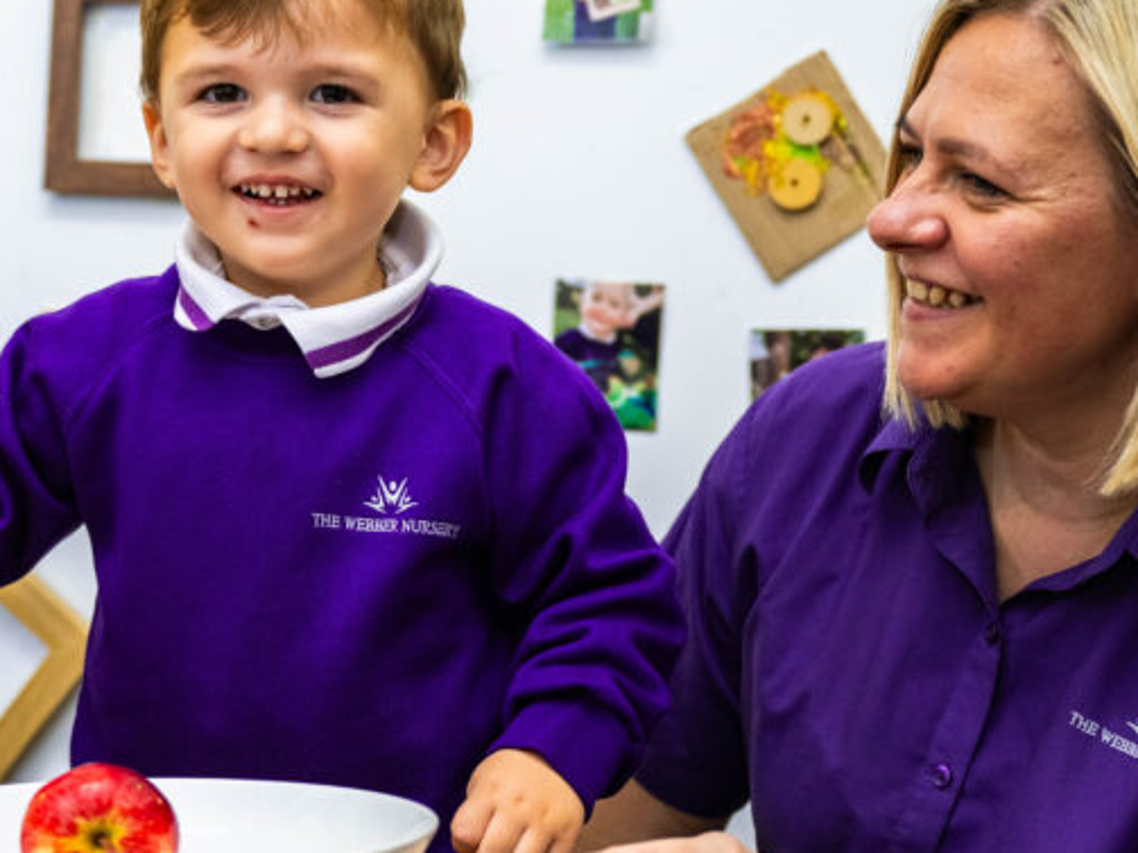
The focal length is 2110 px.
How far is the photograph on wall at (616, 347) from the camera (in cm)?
179.8
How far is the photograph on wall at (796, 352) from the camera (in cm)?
176.9
